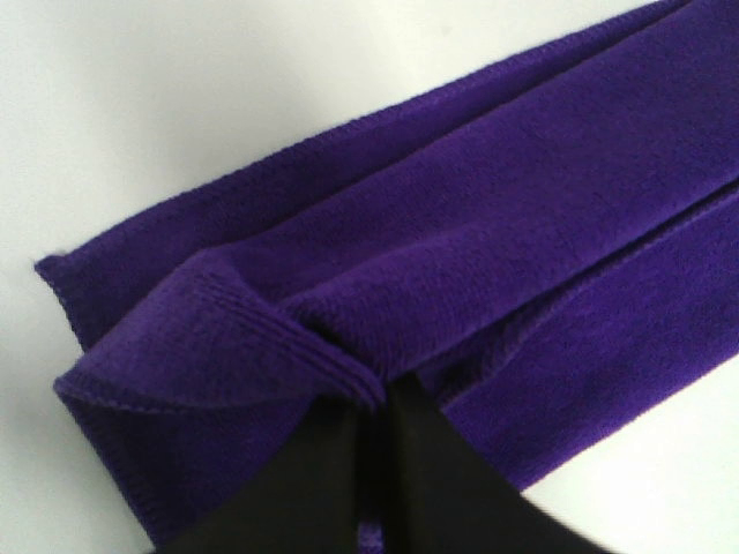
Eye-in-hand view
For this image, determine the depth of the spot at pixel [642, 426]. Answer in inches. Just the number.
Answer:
6.9
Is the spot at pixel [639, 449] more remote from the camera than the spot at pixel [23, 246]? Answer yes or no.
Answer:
Yes.
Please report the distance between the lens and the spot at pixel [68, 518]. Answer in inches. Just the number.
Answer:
5.8
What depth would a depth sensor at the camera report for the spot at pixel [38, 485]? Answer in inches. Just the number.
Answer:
5.7
